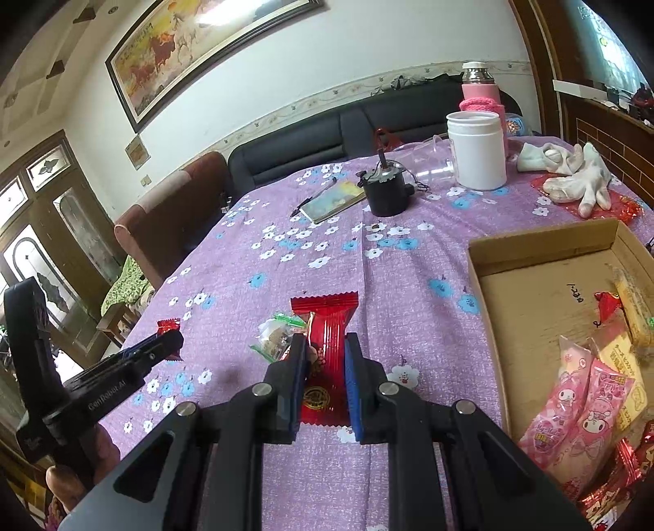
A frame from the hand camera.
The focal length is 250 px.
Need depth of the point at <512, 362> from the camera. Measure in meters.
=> 0.134 m
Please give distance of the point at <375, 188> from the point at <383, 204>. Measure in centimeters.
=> 2.5 cm
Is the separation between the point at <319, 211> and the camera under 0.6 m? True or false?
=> true
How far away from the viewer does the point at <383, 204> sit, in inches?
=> 12.8 in
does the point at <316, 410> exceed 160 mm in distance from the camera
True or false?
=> false
